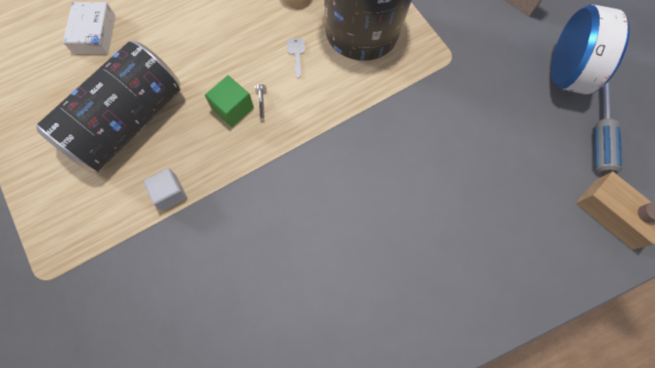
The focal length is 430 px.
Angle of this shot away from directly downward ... 18 deg
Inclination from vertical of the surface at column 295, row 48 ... 89 deg
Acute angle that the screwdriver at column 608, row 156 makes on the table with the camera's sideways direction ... 79 deg
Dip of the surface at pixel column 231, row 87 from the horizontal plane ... 0 deg
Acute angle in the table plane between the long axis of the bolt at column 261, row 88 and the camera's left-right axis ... 85 deg
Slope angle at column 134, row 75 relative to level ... 25 deg
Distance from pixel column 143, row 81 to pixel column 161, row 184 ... 98 millimeters
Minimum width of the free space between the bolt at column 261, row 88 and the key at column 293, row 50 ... 35 millimeters
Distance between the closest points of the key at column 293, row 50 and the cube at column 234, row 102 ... 58 millimeters
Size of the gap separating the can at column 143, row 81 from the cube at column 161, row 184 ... 40 millimeters
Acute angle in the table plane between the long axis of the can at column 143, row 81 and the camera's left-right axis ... 52 deg
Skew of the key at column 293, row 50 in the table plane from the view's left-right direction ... 85 deg
